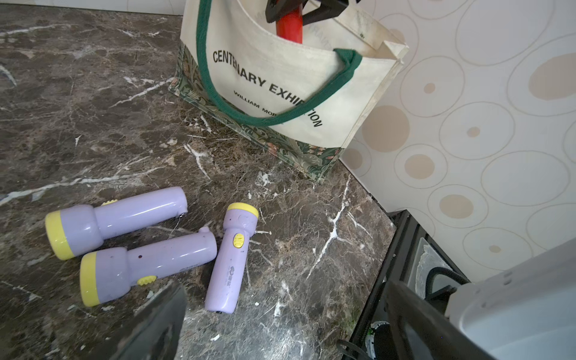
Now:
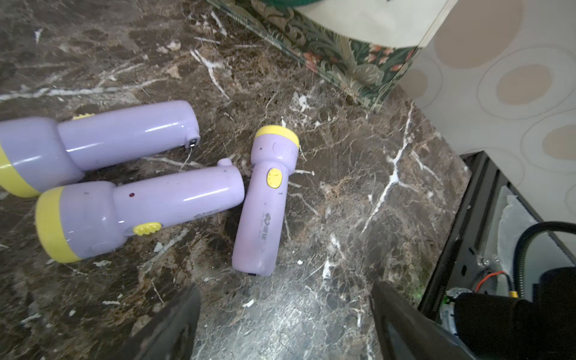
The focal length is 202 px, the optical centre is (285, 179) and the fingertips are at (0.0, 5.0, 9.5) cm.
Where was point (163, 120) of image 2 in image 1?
[162, 201]
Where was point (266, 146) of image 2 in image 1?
[234, 217]
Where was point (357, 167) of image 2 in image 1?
[304, 227]
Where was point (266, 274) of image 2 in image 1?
[229, 312]
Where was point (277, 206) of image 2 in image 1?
[239, 261]
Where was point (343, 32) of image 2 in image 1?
[291, 137]
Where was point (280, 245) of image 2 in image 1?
[241, 290]
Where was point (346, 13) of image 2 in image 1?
[291, 128]
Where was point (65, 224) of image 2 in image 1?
[98, 279]
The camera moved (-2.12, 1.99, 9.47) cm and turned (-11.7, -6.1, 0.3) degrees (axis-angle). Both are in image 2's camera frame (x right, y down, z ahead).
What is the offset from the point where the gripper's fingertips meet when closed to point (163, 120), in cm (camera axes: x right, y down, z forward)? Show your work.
Same point in image 1: (162, 201)
Lens distortion: small, but non-square pixels can throw off triangulation
Depth by eye ≈ 16.3 cm
Right of the camera ≈ -9.9 cm
Down from the camera ≈ -4.5 cm
From the fingertips = (right, down, depth) − fingertips = (-9.9, -4.5, 16.3) − (0.0, 5.0, 9.5) = (-9.9, -9.5, 6.8) cm
Would closing now pinch that exact spot? no
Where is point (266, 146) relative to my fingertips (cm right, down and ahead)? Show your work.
Same point in image 1: (234, 217)
Lens distortion: small, but non-square pixels can throw off triangulation
Depth by eye ≈ 17.9 cm
Right of the camera = (x − centre x) × depth ÷ focal length = (266 − 285) × 17.9 ÷ 202 = -1.7 cm
Down from the camera = (y − centre y) × depth ÷ focal length = (146 − 179) × 17.9 ÷ 202 = -2.9 cm
From the fingertips = (right, down, depth) − fingertips = (-1.7, -2.9, 17.9) − (0.0, 5.0, 9.5) = (-1.7, -7.9, 8.4) cm
Would closing now pinch that exact spot? no
